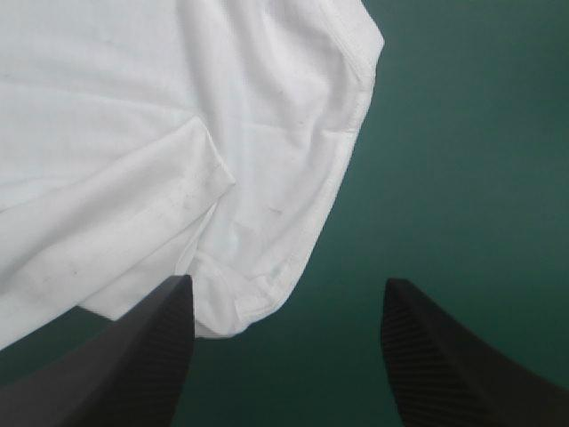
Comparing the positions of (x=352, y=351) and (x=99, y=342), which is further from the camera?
(x=352, y=351)

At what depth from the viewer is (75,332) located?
0.821 feet

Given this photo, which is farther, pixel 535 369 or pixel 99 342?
pixel 535 369

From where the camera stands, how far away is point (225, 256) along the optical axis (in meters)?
0.249

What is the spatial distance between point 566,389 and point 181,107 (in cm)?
30.0

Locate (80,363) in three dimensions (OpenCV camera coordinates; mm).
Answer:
(-35, 30, 77)

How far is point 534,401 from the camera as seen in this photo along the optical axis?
0.066 m

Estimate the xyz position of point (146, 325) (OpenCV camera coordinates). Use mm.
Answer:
(-28, 27, 91)

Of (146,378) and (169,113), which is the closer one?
(146,378)

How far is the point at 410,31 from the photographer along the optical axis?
0.260 m

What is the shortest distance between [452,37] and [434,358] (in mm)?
227

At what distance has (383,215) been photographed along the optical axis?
26.5 cm

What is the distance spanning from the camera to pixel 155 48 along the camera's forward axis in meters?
0.243

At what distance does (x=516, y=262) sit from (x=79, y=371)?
0.270 m

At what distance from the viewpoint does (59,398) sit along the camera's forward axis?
6.5cm

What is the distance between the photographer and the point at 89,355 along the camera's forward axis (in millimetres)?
80

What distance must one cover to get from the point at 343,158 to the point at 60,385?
0.208 metres

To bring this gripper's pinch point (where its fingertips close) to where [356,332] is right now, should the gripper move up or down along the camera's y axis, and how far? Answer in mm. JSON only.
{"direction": "down", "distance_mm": 53}

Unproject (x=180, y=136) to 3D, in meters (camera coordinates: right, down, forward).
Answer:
(-0.057, -0.032, 0.246)

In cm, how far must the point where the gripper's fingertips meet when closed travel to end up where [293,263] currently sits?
13.7

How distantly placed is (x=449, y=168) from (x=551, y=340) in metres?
0.130

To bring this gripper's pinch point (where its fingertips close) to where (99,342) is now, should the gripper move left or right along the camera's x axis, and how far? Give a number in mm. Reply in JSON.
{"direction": "left", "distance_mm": 37}

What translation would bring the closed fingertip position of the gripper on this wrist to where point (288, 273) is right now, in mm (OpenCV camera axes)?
(2, 15, 136)

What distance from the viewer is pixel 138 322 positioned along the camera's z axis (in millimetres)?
92

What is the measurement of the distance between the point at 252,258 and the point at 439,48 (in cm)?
16.6
